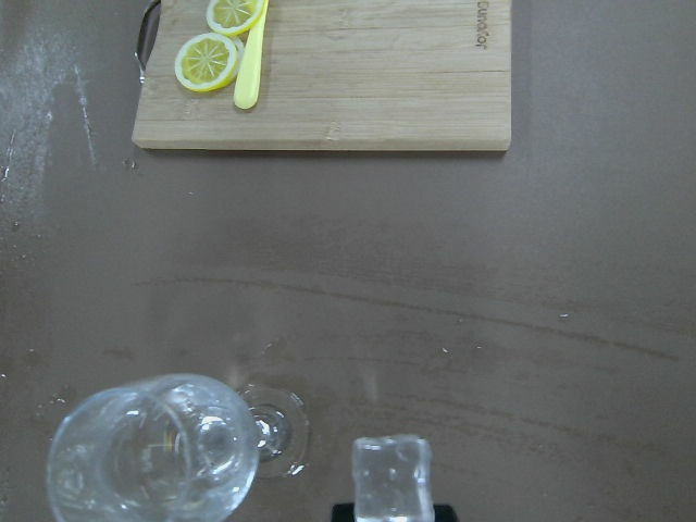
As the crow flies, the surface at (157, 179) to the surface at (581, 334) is 14.8 inches.
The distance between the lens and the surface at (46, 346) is 17.0 inches.
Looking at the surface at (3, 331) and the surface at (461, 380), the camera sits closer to the surface at (461, 380).
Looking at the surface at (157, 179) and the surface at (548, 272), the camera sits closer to the surface at (548, 272).
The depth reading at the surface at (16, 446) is 16.3 inches.
